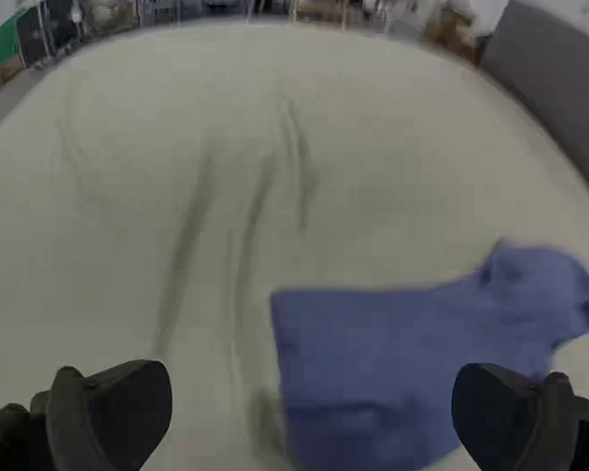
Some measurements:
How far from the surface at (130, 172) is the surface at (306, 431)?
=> 0.326 m
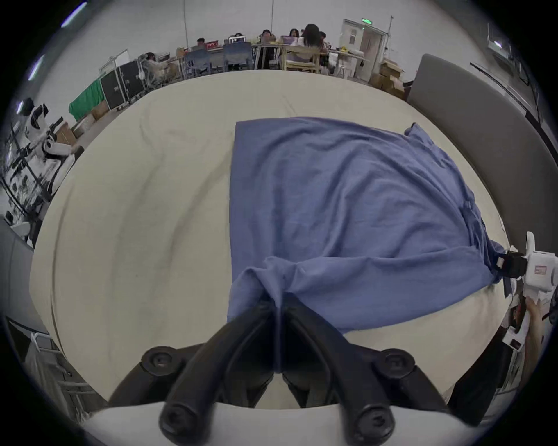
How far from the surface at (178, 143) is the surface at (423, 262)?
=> 0.487 m
